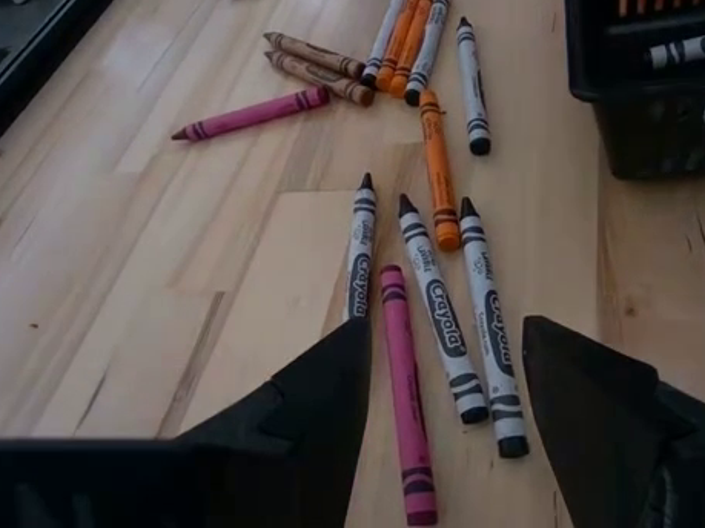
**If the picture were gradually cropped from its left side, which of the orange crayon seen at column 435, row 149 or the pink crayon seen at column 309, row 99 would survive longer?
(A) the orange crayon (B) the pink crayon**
(A) the orange crayon

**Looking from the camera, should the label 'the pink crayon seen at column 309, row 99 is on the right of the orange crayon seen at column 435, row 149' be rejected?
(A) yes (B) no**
(A) yes

